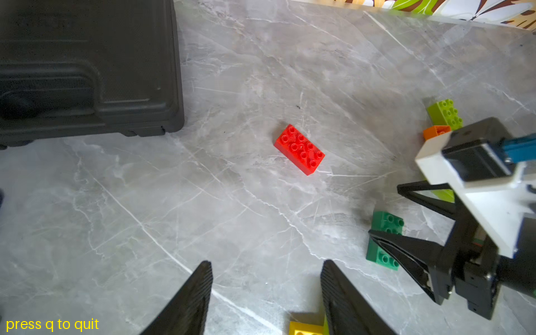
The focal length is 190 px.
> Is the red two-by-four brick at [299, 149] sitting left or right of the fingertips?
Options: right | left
right
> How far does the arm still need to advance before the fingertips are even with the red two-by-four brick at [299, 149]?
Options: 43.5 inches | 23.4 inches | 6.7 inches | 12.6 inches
6.7 inches
